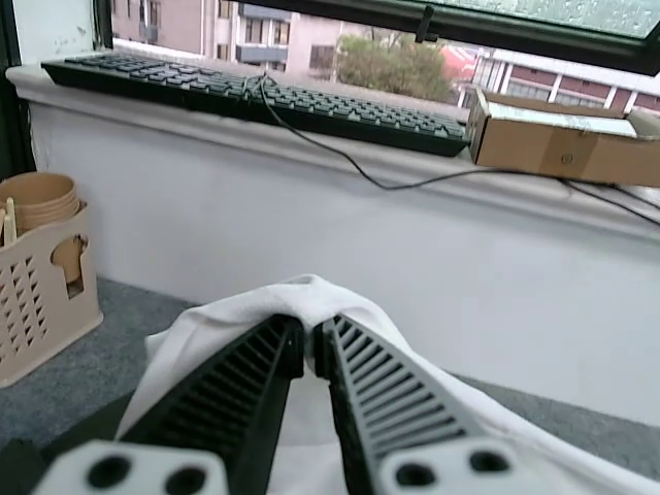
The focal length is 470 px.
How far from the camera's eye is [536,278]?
19.58 inches

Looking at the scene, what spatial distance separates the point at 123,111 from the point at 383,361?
0.497 metres

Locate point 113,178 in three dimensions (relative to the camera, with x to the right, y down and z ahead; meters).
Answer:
(-0.248, -0.077, 0.560)

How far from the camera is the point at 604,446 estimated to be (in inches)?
20.96

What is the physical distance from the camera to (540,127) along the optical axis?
1.302 ft

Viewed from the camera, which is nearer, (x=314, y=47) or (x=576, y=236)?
(x=576, y=236)

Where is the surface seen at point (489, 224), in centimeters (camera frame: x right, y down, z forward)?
(17.0, -2.0, 47.8)

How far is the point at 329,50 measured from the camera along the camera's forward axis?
74.1 centimetres

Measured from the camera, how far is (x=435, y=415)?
0.288ft

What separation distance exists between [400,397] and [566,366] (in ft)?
1.761

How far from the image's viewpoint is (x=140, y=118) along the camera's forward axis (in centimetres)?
50.8

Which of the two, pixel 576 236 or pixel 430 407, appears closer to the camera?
pixel 430 407

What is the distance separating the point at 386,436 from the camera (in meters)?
0.083

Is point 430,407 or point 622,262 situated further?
point 622,262

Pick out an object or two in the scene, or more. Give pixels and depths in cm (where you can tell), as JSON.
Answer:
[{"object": "beige slotted plastic basket", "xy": [41, 279], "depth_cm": 46.2}, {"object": "cloth", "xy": [310, 299]}]

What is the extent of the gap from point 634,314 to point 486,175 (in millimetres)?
230

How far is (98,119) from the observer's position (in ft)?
1.725

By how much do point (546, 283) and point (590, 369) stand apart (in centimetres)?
13.2
